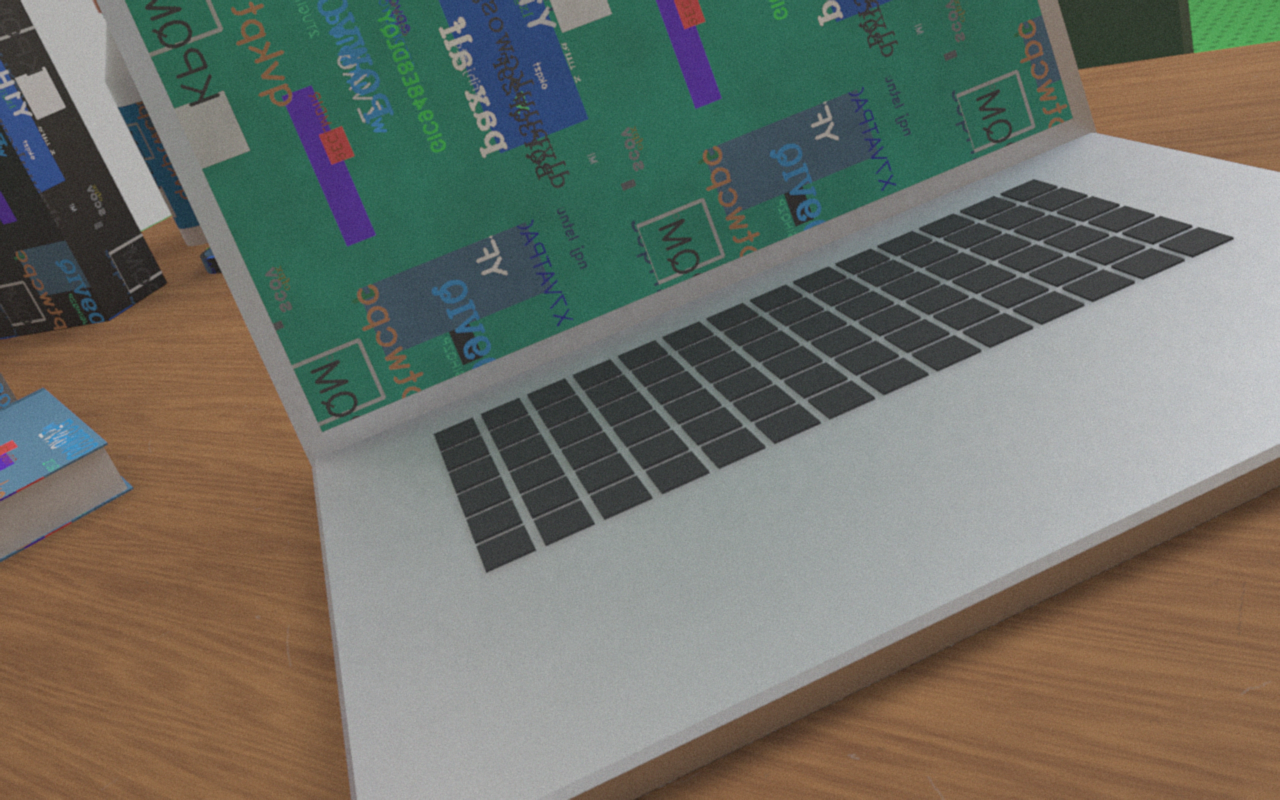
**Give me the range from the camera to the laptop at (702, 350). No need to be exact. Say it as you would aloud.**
forty-four centimetres

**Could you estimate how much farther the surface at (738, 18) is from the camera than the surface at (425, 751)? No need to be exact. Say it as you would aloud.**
nineteen centimetres

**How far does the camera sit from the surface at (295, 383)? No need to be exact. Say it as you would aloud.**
forty-six centimetres

